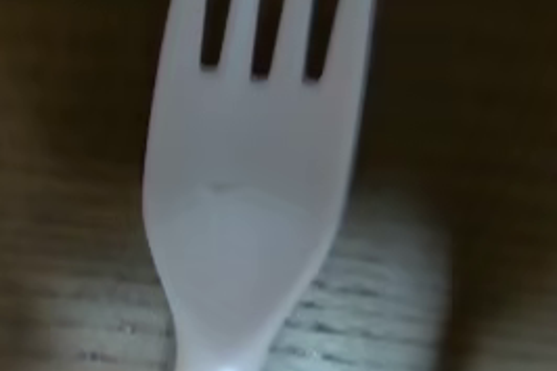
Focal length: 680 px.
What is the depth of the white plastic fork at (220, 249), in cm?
8.7
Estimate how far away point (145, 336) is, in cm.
10.4
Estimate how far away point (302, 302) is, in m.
0.099
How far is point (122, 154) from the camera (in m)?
0.091
